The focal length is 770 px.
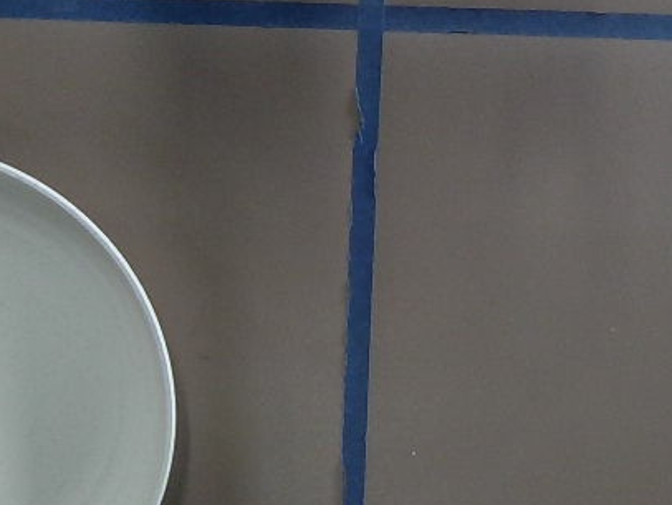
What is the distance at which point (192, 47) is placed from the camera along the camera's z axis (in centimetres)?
29.9

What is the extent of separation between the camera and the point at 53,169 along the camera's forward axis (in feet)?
1.01

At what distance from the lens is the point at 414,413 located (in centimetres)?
31.9

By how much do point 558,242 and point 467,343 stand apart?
55 mm

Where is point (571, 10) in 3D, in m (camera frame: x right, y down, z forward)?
(0.093, -0.095, 0.296)

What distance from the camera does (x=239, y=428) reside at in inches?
12.70

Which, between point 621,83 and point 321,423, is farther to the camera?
point 321,423

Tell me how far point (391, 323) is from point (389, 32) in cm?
11.7

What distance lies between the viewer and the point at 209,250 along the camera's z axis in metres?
0.31

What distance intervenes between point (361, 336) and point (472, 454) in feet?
0.22

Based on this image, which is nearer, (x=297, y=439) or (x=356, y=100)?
(x=356, y=100)

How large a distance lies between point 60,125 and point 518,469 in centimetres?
23.4

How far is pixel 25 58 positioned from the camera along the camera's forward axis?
0.990ft

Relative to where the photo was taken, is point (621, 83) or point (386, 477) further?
point (386, 477)

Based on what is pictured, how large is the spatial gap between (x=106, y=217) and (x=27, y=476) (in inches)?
4.44

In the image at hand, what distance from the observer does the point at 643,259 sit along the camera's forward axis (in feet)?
1.01

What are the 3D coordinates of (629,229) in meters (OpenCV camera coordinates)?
(0.118, -0.009, 0.307)

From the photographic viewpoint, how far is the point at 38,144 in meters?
0.31

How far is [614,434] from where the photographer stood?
31.9cm

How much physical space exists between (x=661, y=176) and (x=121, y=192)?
0.712 ft

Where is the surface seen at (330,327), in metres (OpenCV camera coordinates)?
(-0.002, 0.030, 0.315)
